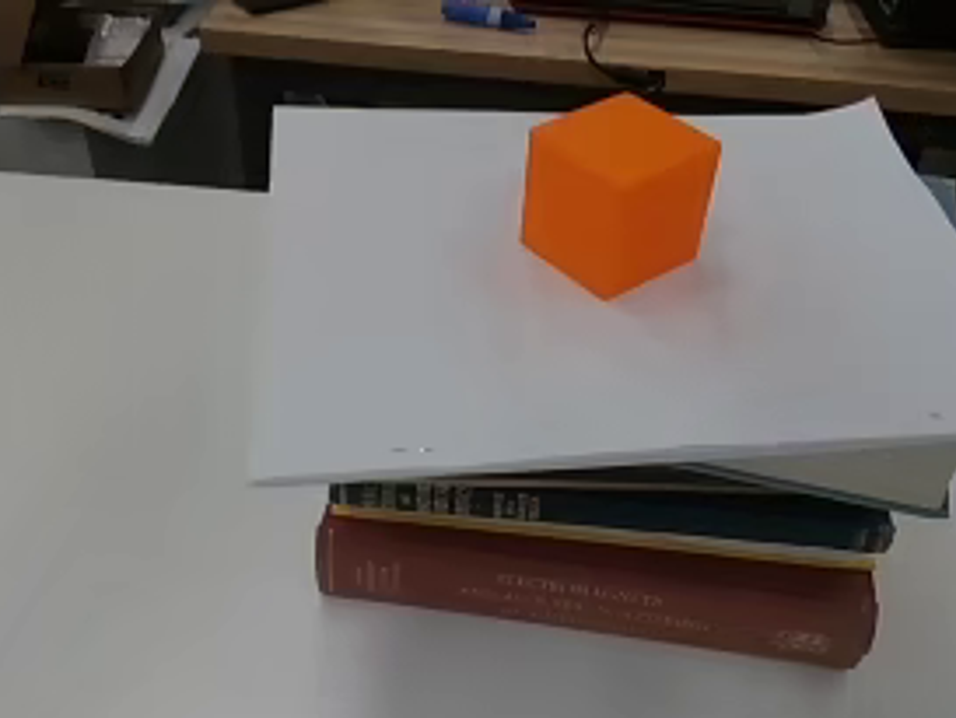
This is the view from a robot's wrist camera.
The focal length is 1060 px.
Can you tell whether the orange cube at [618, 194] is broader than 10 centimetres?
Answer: No.
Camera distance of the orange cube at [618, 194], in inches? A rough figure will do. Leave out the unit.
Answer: 14
